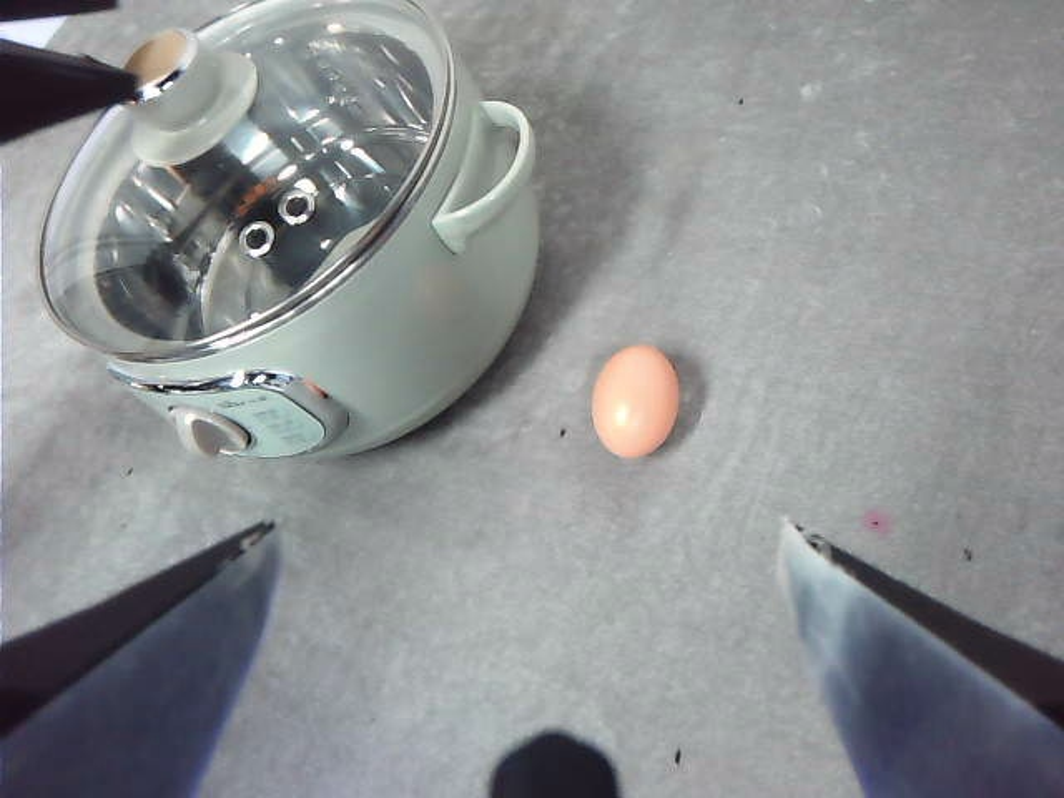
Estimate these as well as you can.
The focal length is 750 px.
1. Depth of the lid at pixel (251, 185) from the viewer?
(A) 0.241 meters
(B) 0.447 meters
(B)
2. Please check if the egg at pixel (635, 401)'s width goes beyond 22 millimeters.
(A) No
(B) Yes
(B)
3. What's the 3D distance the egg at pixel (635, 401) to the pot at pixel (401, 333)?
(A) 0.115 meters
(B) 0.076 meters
(A)
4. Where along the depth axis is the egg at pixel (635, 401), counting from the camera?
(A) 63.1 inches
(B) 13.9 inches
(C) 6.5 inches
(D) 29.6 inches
(B)
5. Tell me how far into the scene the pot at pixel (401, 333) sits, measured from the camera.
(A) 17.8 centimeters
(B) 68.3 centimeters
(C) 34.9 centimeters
(C)
